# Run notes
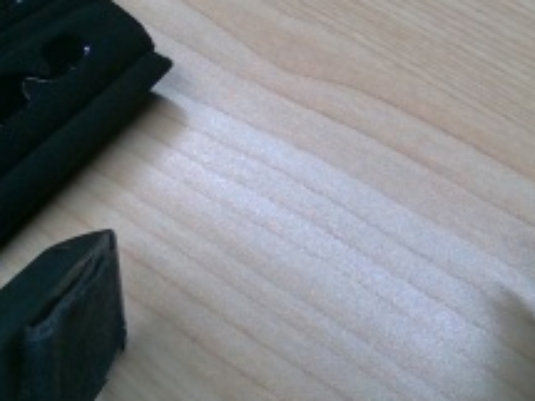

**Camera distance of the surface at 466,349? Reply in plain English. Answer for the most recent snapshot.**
About 4.0 inches from the camera.

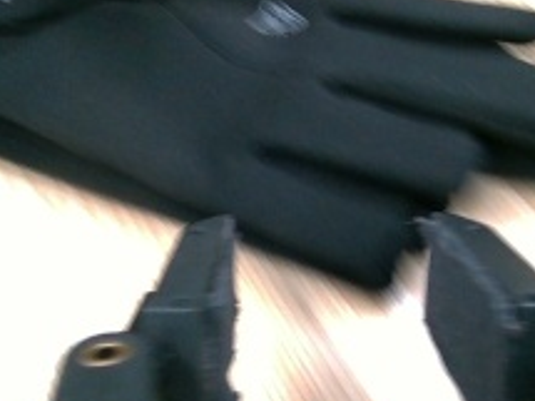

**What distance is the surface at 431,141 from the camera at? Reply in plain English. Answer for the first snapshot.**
4.9 inches from the camera.

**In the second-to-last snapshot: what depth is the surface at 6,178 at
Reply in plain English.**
The depth is 4.5 inches.

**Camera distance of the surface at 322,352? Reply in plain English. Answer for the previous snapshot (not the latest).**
That's 4.0 inches.

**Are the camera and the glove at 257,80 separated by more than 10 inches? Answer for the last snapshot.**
Nope.

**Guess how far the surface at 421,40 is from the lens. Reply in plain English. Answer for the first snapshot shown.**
Close to 5.6 inches.

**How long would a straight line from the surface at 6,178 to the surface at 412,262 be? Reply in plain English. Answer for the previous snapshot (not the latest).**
Roughly 3.4 inches in a straight line.

